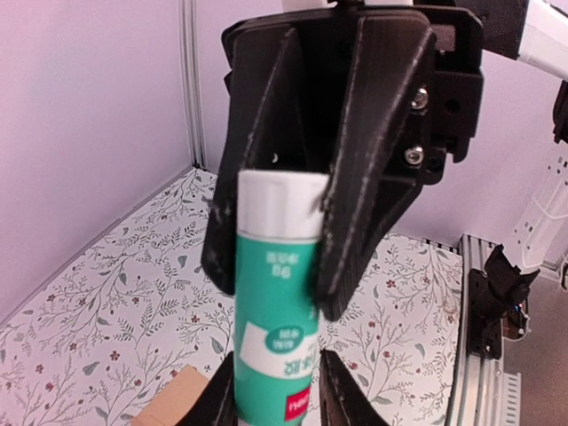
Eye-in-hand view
From where the picture was taken, the point at (440, 287) is about 50 cm away.
The range from the camera to the point at (248, 310) is 6 cm.
The straight-line distance between the point at (214, 101) and the point at (440, 287) is 67 cm.
